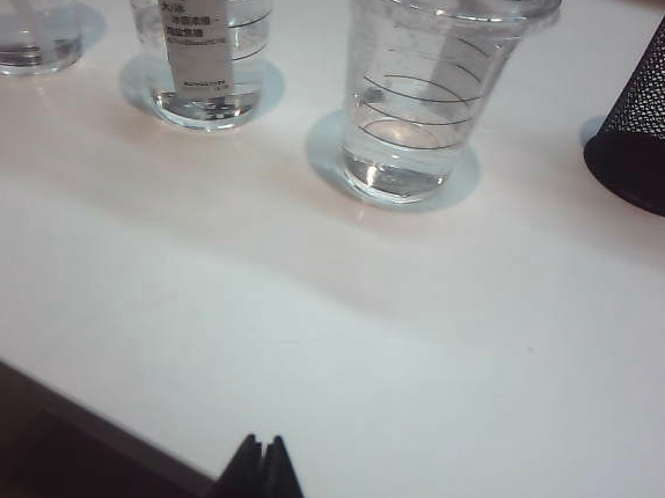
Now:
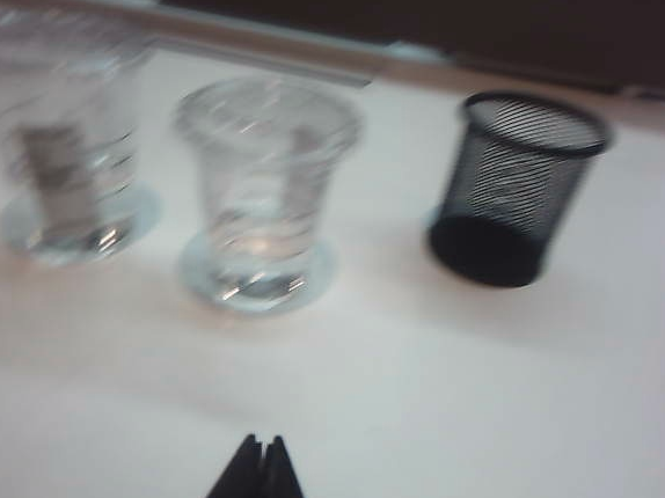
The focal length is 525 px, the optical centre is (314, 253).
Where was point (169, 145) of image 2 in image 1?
[293, 16]
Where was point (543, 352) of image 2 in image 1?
out of view
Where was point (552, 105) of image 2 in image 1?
out of view
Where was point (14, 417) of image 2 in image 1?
[137, 281]
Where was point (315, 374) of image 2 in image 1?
[452, 284]
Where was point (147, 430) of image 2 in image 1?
[271, 315]
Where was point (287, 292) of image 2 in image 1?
[427, 189]
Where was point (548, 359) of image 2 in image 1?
out of view
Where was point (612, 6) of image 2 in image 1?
out of view
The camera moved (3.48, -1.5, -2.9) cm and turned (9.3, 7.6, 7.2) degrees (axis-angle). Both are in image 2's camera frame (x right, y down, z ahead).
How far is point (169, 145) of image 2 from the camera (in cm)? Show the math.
In image 1: (293, 16)
Lens distortion: small
Without the rotation = (293, 16) rotated by (-9.3, -7.6, -7.2) degrees = (202, 118)
Disparity in x = 202 − 169 = 33 px
Pixels from centre = 202 − 314 = -112 px
Depth = (focal length × move right − pixels from centre × move ahead) / disparity = (525 × 3.48 − (-112) × (-2.9)) / 33 = (1827 − 324.8) / 33 = 1502.2 / 33 = 45.5 cm
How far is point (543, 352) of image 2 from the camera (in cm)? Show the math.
In image 1: out of view, so can't triangulate
Depth by eye ≈ 30.6 cm
